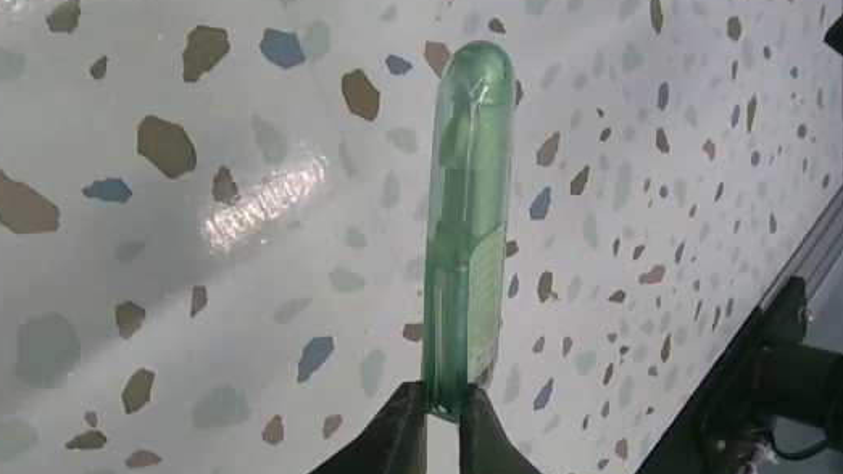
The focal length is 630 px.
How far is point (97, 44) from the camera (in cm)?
16.7
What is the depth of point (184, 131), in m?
0.187
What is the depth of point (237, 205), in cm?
20.3
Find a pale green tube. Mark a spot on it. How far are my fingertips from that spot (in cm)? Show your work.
Where the fingertips would meet: pixel (442, 394), depth ≈ 14.8 cm
Pale green tube: pixel (473, 144), depth ≈ 11.4 cm
Forward = object depth − fingertip depth = 11.4 − 14.8 = -3.4 cm
Right of the fingertips ≈ 0.7 cm
Down from the fingertips ≈ -5.1 cm
Straight-line distance = √(forward² + right² + down²) = √((-3.4)² + 0.7² + (-5.1)²) = 6.2 cm
